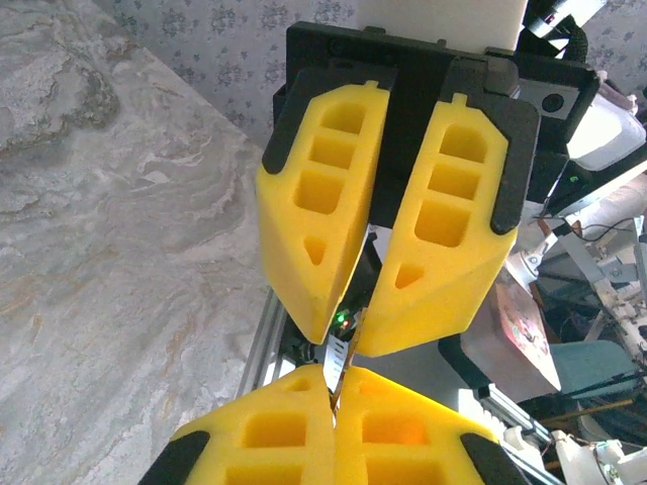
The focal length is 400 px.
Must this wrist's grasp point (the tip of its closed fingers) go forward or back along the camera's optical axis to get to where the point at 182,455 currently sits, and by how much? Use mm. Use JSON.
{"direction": "back", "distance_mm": 35}

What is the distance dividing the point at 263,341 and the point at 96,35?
1.608 ft

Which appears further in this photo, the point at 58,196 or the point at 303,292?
the point at 58,196

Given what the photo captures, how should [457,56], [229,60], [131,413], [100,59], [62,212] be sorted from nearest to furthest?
[457,56]
[131,413]
[62,212]
[100,59]
[229,60]

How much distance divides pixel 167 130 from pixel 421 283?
1.863 ft

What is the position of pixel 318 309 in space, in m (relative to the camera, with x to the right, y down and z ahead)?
(-0.002, 0.014, 0.082)

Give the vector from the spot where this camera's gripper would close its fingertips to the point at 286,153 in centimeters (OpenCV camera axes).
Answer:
(-1.1, -5.7, 0.3)

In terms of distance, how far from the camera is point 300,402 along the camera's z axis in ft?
0.243

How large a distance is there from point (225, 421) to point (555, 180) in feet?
0.403

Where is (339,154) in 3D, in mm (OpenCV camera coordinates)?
(3, -22, 98)

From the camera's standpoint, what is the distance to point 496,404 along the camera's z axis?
812 millimetres

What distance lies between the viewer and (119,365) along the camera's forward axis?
0.359m

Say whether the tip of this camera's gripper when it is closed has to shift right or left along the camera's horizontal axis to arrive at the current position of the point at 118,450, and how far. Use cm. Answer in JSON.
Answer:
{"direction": "left", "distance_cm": 17.5}

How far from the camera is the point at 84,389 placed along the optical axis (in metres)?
0.329

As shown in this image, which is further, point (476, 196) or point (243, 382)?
point (243, 382)

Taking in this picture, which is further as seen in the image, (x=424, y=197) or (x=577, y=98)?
(x=577, y=98)

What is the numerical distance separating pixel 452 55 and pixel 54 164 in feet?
1.453

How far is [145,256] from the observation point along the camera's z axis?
0.434 meters

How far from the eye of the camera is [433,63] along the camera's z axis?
0.114 metres

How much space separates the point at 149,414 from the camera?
35.5cm

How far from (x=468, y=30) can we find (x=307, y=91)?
0.182 feet

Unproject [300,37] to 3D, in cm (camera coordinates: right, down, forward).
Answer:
(-0.8, -6.3, 12.1)

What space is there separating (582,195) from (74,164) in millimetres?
550

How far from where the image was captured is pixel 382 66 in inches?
4.43

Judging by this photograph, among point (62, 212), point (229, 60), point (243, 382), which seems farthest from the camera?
point (229, 60)

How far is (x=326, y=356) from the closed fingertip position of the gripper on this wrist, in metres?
0.474

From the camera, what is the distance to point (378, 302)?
0.079 metres
